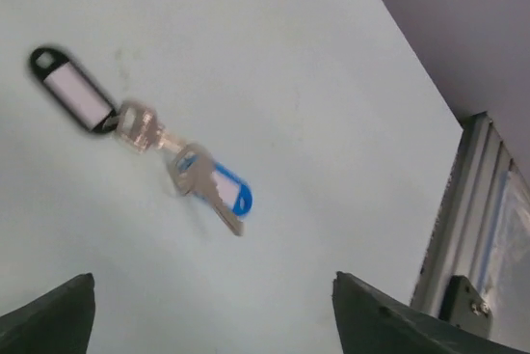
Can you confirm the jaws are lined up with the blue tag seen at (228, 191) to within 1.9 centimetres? no
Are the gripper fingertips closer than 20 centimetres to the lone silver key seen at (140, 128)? yes
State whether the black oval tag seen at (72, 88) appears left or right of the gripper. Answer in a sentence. To center on the black oval tag seen at (72, 88), the arm must translate left.
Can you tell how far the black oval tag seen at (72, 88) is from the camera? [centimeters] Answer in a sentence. The camera depth at the black oval tag seen at (72, 88) is 19.0 centimetres.
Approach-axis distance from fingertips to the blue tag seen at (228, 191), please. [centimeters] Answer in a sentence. Along the tool axis, the blue tag seen at (228, 191) sits beyond the tool tip by 8.8 centimetres.
